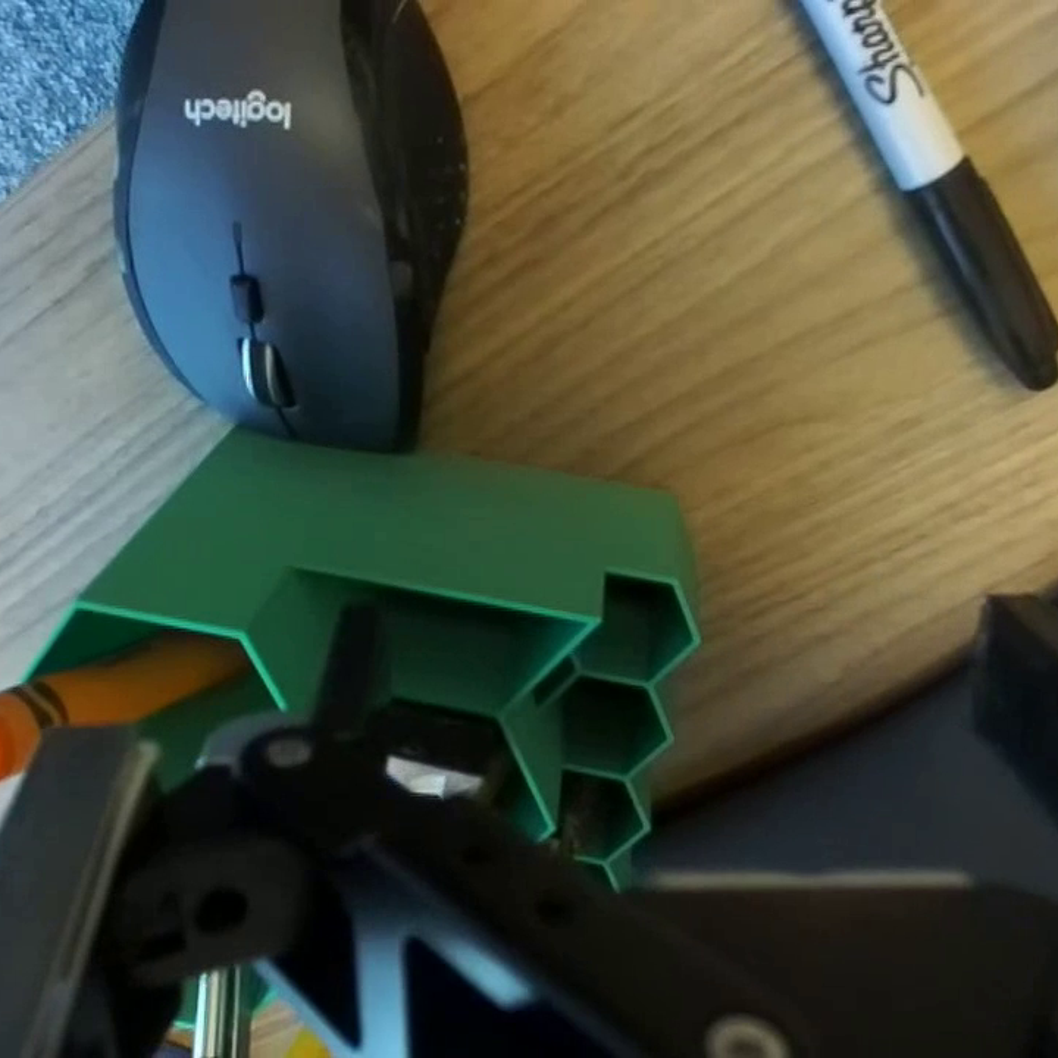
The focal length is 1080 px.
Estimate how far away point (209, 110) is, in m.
0.194
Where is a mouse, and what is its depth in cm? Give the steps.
Pixel: (293, 130)
Edge pixels: (115, 225), (463, 225)
Size in pixels = 463 - 115 = 348 px
Actual size: about 6.8 cm
Distance = focal length * actual size / size in pixels = 1080 * 6.8 / 348 = 21.1 cm
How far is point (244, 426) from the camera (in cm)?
24.3
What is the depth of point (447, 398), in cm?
24.9
